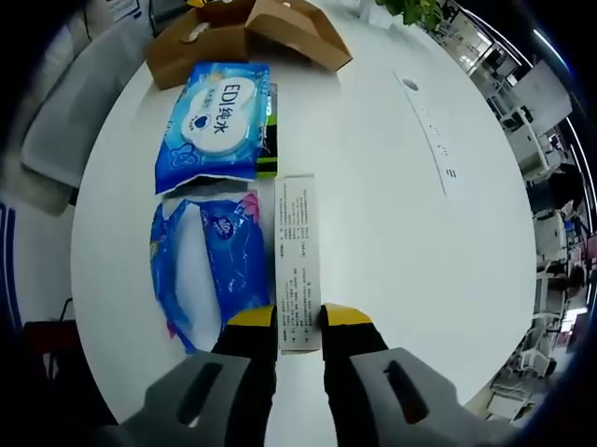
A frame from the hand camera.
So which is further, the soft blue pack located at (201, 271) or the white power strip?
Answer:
the white power strip
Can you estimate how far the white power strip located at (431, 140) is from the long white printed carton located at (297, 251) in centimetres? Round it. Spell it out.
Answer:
thirty centimetres
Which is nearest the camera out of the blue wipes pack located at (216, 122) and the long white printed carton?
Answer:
the long white printed carton
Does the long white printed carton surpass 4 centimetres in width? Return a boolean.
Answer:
false
